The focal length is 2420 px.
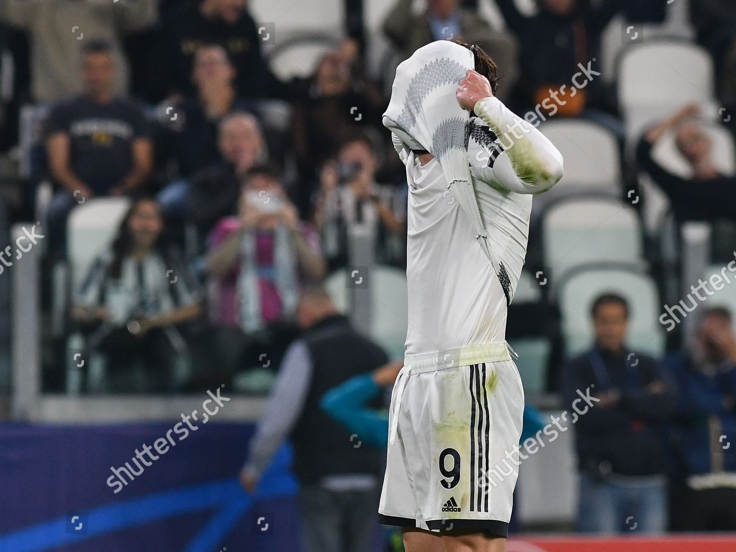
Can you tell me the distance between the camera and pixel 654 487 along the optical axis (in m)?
13.1

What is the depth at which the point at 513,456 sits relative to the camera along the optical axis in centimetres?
569

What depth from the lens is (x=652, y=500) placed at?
43.0 feet

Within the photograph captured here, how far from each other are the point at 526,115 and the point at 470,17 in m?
1.35

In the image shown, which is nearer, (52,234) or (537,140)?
(537,140)

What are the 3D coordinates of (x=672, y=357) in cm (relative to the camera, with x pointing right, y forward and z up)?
(171, 1360, -46)

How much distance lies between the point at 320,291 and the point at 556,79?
175 inches

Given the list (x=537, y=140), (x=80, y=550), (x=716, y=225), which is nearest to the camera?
(x=537, y=140)

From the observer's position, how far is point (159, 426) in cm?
1236

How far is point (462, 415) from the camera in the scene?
5.60 meters

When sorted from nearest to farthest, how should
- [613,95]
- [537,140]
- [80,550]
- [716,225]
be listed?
[537,140]
[80,550]
[716,225]
[613,95]

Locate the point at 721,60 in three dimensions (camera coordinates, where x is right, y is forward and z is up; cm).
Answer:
(260, 1776, 158)

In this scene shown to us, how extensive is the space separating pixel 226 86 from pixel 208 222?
1.95 meters

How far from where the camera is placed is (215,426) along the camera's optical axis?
12629mm

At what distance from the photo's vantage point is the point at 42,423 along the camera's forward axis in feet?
41.2

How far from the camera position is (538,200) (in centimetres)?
1547

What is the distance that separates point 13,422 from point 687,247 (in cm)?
428

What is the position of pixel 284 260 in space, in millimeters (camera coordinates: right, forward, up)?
(-465, 13381, 87)

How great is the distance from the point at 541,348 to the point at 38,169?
3.25 metres

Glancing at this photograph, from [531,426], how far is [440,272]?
6.39m

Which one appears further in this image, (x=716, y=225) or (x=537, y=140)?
(x=716, y=225)

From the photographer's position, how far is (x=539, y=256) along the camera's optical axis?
14.4 meters
